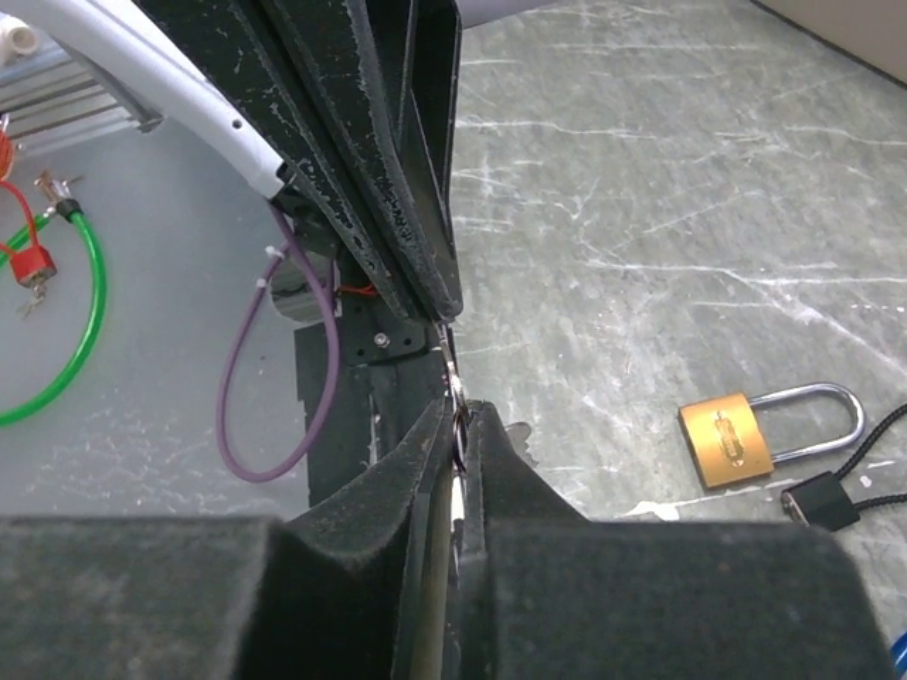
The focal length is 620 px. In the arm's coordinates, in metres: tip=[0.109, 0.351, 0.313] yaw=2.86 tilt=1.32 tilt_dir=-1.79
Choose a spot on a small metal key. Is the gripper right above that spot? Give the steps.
Small metal key: pixel (457, 414)
Where the gripper would land: (576, 552)
Error right in the picture ≈ 0.002 m
Error up in the picture ≈ -0.004 m
Picture right, in the arm's axes = (cos(yaw), sin(yaw)) = (cos(2.86), sin(2.86)) = (-0.961, 0.278)
Picture up, in the arm's axes = (-sin(yaw), cos(yaw)) = (-0.278, -0.961)
Move = error right · picture right + error up · picture up = 0.002 · (-0.961, 0.278) + (-0.004) · (-0.278, -0.961) = (-0.001, 0.004) m
Target = tip + move = (0.109, 0.351) + (-0.001, 0.004) = (0.108, 0.355) m
Length of the move = √((-0.001)² + 0.004²) = 0.004 m
Lined up (within 0.02 m)? 0.004 < 0.02, so yes
